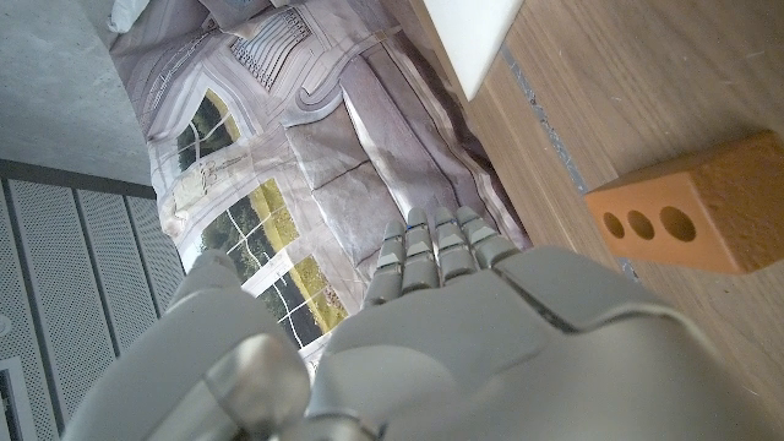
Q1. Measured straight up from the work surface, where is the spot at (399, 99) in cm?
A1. 11.5 cm

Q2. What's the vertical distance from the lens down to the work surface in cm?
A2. 16.6 cm

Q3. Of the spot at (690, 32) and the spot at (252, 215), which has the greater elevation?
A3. The spot at (252, 215)

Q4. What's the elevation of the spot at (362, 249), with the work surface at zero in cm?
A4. 32.4 cm

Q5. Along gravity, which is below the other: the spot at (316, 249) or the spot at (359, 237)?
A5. The spot at (359, 237)

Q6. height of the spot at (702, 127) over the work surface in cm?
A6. 0.0 cm

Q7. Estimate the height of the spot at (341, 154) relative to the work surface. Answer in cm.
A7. 28.5 cm

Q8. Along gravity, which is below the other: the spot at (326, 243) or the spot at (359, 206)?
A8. The spot at (359, 206)

